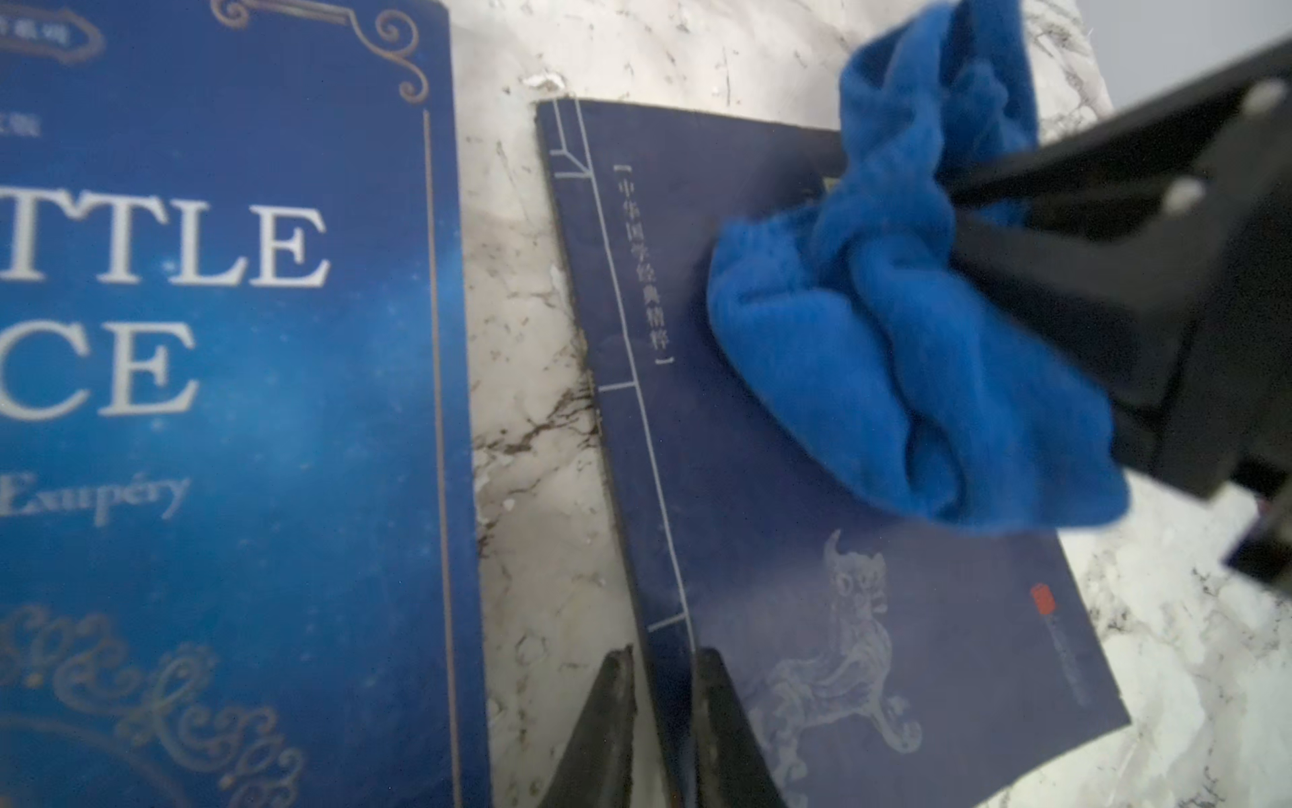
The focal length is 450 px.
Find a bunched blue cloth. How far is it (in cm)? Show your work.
Pixel: (895, 351)
Endpoints: (844, 69), (945, 524)
Size in pixels = √((945 − 844)² + (524 − 69)²) = 466 px
Physical size ≈ 10.9 cm
Depth = focal length × physical size ÷ size in pixels = 450 × 10.9 ÷ 466 = 10.5 cm
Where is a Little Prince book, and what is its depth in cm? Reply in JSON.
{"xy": [245, 351], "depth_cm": 7.7}
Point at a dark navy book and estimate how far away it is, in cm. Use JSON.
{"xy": [804, 490], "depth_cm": 11.9}
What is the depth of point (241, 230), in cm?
8.0
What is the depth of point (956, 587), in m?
0.136
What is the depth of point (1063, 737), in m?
0.148
